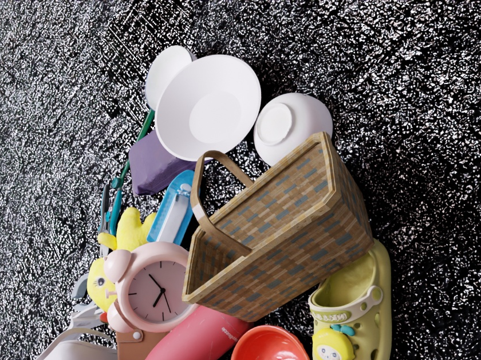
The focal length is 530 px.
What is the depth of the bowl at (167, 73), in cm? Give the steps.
Opposite edges: (189, 51), (147, 103)
Physical span parallel to the image plane ≈ 11.7 cm
Span in the image = √((189 − 147)² + (103 − 51)²) = 67 px
Distance = focal length × physical span / span in the image = 530 × 11.7 / 67 = 92.6 cm
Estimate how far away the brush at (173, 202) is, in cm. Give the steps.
Opposite edges: (192, 170), (163, 241)
Physical span parallel to the image plane ≈ 12.4 cm
Span in the image = √((192 − 163)² + (241 − 170)²) = 77 px
Distance = focal length × physical span / span in the image = 530 × 12.4 / 77 = 85.4 cm
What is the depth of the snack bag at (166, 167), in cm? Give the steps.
Opposite edges: (135, 195), (189, 161)
Physical span parallel to the image plane ≈ 11.1 cm
Span in the image = √((189 − 135)² + (195 − 161)²) = 64 px
Distance = focal length × physical span / span in the image = 530 × 11.1 / 64 = 91.9 cm
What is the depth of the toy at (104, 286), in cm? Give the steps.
Opposite edges: (136, 208), (112, 328)
Physical span parallel to the image plane ≈ 21.2 cm
Span in the image = √((136 − 112)² + (328 − 208)²) = 122 px
Distance = focal length × physical span / span in the image = 530 × 21.2 / 122 = 92.1 cm
